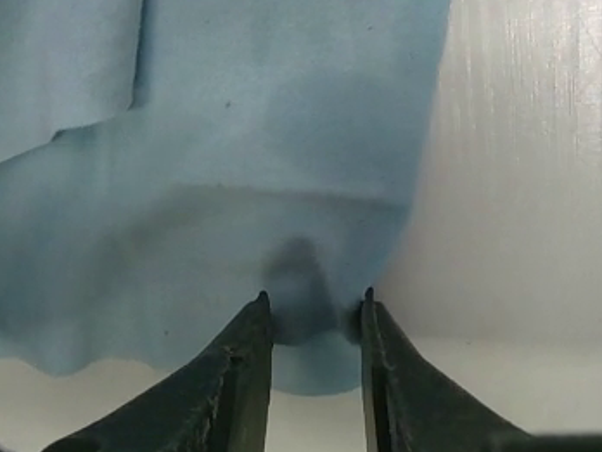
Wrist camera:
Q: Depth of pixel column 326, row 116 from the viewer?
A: Roughly 12.9 cm
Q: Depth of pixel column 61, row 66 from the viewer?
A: Roughly 13.3 cm
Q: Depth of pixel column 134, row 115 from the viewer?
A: Roughly 13.8 cm
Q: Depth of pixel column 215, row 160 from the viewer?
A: Roughly 13.8 cm
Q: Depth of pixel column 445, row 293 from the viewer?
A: Roughly 14.3 cm
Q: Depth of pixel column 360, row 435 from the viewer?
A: Roughly 16.7 cm
